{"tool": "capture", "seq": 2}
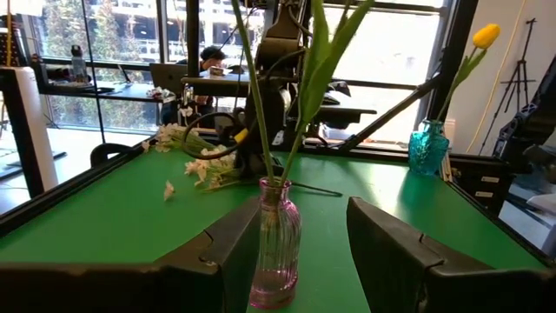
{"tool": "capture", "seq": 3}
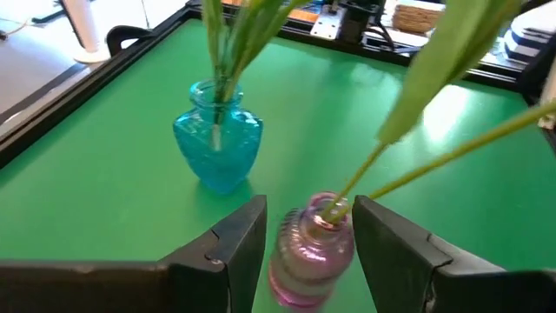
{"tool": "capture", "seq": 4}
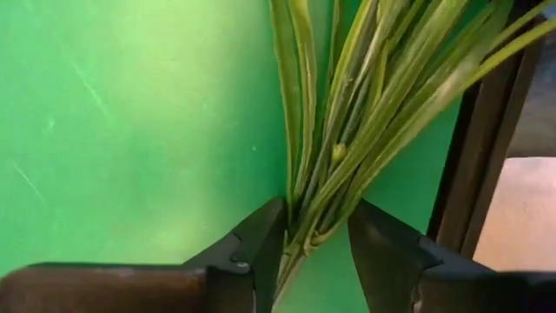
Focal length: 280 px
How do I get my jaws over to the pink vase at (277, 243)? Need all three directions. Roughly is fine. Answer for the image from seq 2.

You'd move 1 inch to the left, 4 inches down and 4 inches forward.

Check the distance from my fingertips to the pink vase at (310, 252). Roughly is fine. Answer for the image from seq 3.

About 3 inches.

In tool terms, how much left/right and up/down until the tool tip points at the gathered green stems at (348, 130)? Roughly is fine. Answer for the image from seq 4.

That's 1 inch to the right and 1 inch up.

